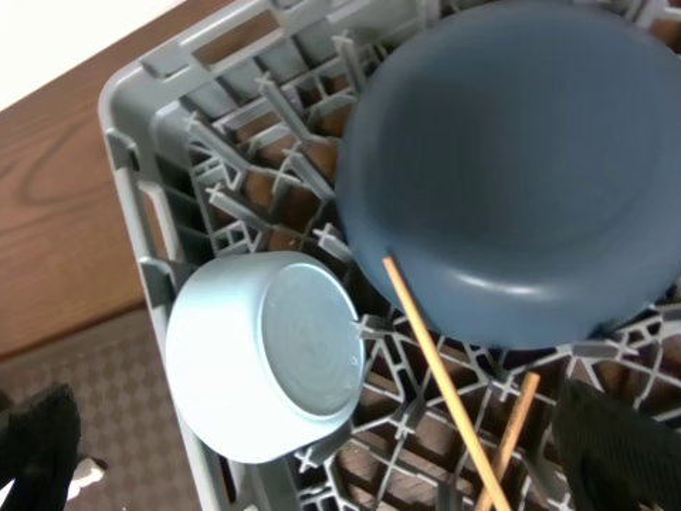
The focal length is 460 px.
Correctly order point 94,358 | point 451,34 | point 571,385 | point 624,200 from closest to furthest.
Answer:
point 571,385
point 624,200
point 451,34
point 94,358

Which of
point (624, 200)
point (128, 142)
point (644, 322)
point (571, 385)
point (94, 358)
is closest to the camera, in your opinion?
point (571, 385)

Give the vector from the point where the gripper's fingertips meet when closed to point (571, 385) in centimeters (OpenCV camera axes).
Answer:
(4.8, -0.9, -0.5)

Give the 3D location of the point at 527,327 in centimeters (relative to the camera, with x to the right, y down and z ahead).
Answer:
(9.0, 3.4, 22.5)

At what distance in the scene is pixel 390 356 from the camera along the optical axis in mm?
305

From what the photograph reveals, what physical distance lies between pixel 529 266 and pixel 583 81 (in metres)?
0.093

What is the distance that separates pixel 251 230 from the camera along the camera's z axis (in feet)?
1.141

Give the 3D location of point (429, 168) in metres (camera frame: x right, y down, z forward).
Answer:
(0.044, -0.043, 0.230)

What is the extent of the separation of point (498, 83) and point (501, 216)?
0.225 ft

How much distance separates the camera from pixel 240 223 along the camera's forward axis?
1.136ft

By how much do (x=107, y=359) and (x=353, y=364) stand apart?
23.0 cm

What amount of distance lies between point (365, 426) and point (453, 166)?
0.175 metres

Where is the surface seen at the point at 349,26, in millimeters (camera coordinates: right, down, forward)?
(6, -162, 325)

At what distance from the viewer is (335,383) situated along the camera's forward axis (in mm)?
245

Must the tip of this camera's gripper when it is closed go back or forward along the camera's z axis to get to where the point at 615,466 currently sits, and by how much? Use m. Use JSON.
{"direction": "back", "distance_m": 0.021}

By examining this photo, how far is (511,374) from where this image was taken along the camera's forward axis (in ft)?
0.937

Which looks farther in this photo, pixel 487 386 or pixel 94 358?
pixel 94 358

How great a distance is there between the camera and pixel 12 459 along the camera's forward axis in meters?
0.068

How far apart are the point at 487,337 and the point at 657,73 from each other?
0.147 m

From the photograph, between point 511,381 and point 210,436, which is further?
point 511,381

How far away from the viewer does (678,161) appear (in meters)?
0.209

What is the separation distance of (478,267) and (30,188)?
429mm

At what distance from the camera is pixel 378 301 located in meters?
0.322

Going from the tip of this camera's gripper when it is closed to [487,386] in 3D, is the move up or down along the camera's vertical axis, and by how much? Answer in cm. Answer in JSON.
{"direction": "down", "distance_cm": 4.7}

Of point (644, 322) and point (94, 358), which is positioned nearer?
point (644, 322)

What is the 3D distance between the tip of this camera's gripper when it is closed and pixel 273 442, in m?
0.145

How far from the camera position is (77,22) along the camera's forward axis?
40.3cm
